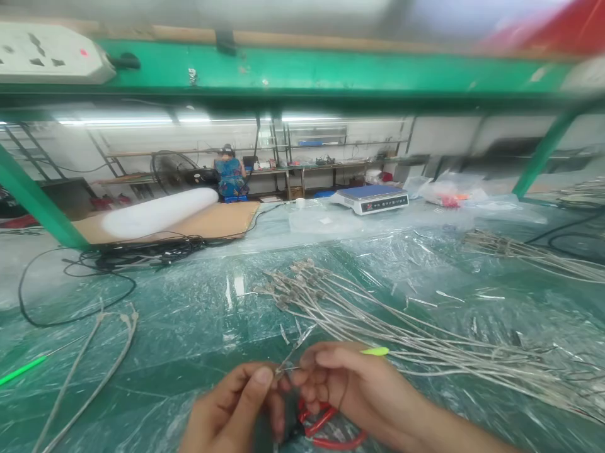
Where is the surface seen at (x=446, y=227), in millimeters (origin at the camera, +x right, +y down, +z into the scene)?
(530, 5, 741)

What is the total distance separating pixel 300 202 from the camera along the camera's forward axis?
1023mm

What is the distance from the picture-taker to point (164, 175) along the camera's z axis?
124.5cm

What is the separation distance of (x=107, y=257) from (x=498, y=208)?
1.44 m

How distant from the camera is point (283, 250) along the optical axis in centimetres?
61.9

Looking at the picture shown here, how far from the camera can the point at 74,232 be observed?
2.001 feet

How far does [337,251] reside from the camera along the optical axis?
1.979ft

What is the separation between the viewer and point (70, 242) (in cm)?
59.4

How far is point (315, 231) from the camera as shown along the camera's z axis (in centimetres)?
74.2

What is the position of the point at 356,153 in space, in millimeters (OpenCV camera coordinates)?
(955, -1702, 3487)

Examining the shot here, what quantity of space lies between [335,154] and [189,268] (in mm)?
3470

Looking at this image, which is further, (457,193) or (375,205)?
(457,193)

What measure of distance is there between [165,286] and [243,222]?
0.43 meters

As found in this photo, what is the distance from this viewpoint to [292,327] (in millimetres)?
349

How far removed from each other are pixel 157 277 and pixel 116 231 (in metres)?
0.33

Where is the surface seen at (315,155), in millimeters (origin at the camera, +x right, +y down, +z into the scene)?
(221, -1587, 3300)

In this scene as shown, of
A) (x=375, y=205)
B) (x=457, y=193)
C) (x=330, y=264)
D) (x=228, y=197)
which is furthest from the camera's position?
(x=228, y=197)

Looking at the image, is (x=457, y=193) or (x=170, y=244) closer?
(x=170, y=244)

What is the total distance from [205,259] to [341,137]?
3751 mm

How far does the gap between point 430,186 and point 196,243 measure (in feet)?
3.75

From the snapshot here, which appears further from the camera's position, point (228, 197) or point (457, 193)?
point (228, 197)

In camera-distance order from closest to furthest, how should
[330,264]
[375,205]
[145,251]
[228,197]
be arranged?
[330,264] < [145,251] < [375,205] < [228,197]

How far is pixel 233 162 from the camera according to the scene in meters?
2.36
